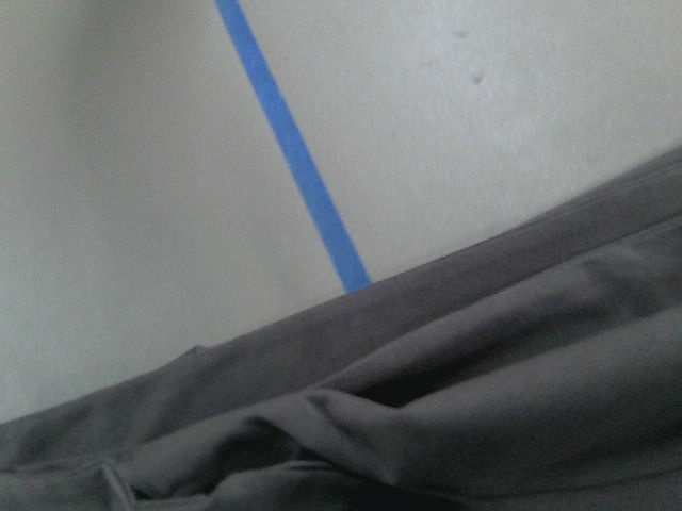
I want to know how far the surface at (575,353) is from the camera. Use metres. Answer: I'd say 0.148 metres.
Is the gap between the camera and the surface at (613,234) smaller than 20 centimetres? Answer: Yes
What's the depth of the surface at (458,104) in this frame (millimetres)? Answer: 189 millimetres, roughly.
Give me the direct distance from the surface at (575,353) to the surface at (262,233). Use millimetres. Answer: My estimate is 120 millimetres.
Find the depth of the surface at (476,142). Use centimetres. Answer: It's about 18.4 centimetres away.
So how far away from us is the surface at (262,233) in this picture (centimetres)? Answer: About 19.8 centimetres.
